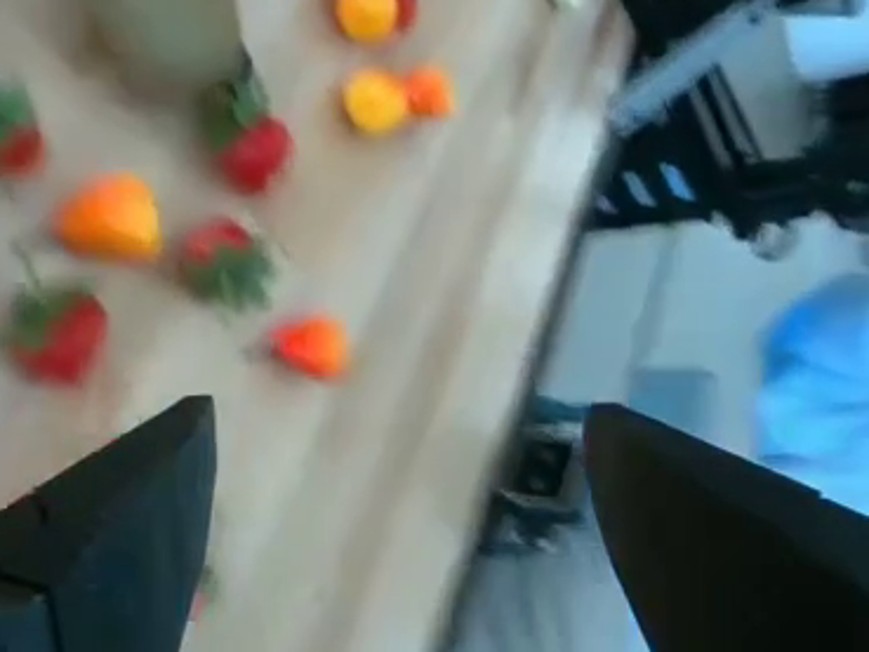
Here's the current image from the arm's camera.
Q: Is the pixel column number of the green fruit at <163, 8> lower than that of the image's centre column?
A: Yes.
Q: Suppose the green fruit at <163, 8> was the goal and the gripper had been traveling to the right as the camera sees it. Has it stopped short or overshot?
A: Overshot.
